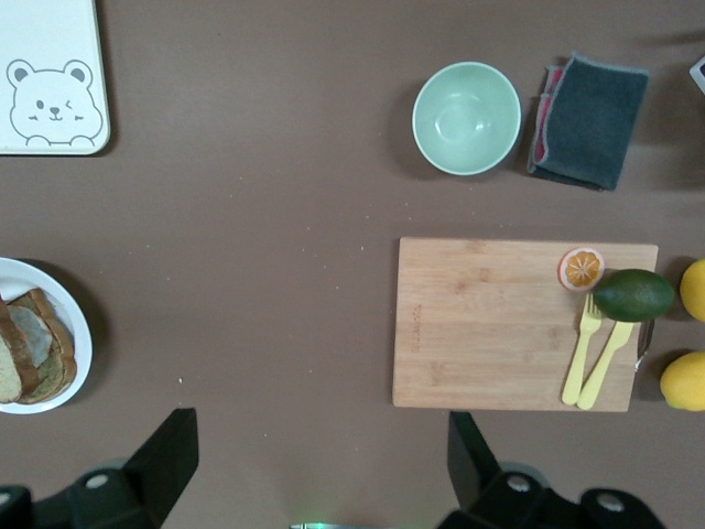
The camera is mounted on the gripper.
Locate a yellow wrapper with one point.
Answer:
no yellow wrapper visible
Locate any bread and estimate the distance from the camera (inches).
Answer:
(23, 355), 21.0 inches
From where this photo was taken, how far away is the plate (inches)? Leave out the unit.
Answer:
22.4
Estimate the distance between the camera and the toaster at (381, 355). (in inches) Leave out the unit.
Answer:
no toaster in view
